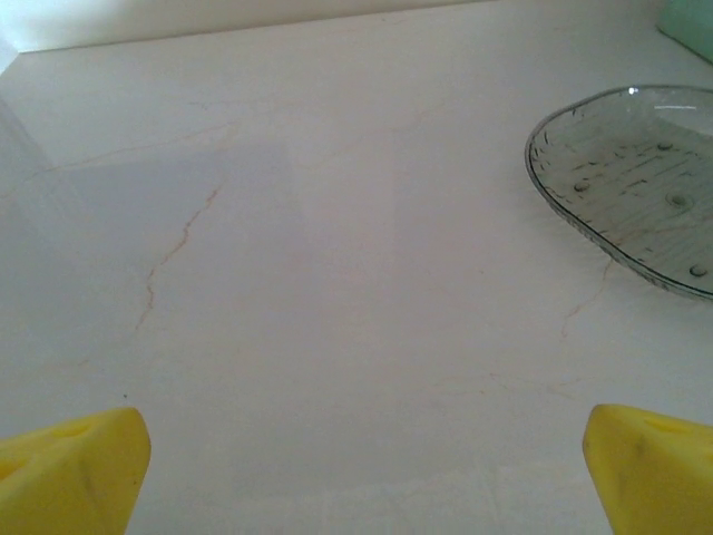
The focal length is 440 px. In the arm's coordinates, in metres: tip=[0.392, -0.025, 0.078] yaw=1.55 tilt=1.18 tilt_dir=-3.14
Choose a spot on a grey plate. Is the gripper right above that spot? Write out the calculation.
Grey plate: pixel (619, 162)
Where the gripper would land: (374, 504)
Error right in the picture ≈ 0.137 m
Error up in the picture ≈ 0.163 m
Picture right, in the arm's axes = (cos(yaw), sin(yaw)) = (cos(1.55), sin(1.55)) = (0.021, 1.000)
Picture up, in the arm's axes = (-sin(yaw), cos(yaw)) = (-1.000, 0.021)
Move = error right × picture right + error up × picture up = 0.137 × (0.021, 1.000) + 0.163 × (-1.000, 0.021) = (-0.160, 0.140) m
Target = tip + move = (0.392, -0.025) + (-0.160, 0.140) = (0.232, 0.115) m
Length of the move = √((-0.160)² + 0.140²) = 0.213 m
Lined up (within 0.02 m)? 0.213 ≥ 0.02, so no
